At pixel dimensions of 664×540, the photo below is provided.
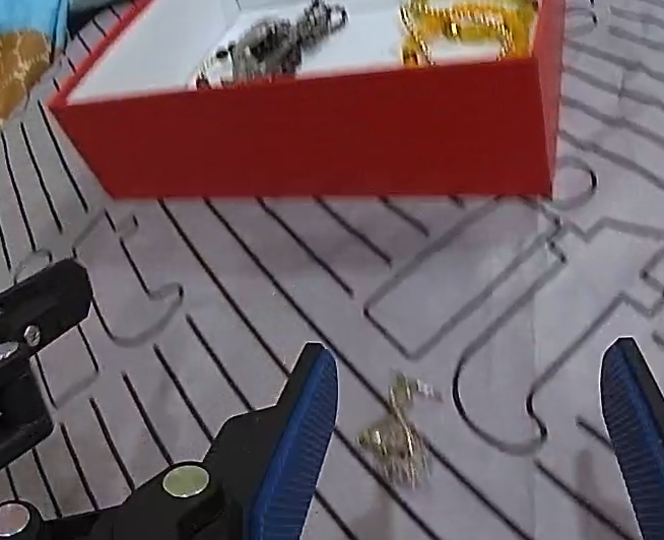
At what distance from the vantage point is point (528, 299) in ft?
0.683

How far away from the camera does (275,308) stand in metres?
0.244

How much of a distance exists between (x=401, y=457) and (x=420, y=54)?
0.207m

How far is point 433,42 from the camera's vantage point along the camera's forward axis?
1.029 ft

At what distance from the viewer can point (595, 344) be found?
189mm

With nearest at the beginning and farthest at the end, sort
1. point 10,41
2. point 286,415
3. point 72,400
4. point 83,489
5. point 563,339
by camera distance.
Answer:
point 286,415, point 563,339, point 83,489, point 72,400, point 10,41

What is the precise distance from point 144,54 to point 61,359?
0.176 m

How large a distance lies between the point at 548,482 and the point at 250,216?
170 mm

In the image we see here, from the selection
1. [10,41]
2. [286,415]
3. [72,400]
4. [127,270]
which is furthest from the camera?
[10,41]

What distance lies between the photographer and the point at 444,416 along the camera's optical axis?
19.5 centimetres

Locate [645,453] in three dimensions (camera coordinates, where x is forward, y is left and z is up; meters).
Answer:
(0.085, -0.046, -0.029)

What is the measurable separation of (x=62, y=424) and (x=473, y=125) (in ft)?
0.672

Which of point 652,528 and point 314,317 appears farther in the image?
point 314,317

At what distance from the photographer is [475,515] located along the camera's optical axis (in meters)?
0.173

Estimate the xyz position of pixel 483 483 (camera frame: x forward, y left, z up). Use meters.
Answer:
(0.178, -0.043, -0.065)

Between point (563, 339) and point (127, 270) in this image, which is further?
point (127, 270)

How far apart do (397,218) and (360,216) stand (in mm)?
16

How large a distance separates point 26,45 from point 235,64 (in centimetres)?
27.0

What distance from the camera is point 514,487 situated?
0.174 m

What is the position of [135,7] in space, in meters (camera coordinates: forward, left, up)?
(0.326, 0.118, 0.143)

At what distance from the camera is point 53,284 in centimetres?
16.7

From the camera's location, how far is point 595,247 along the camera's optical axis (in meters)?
0.209

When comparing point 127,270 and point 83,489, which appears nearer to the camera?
point 83,489
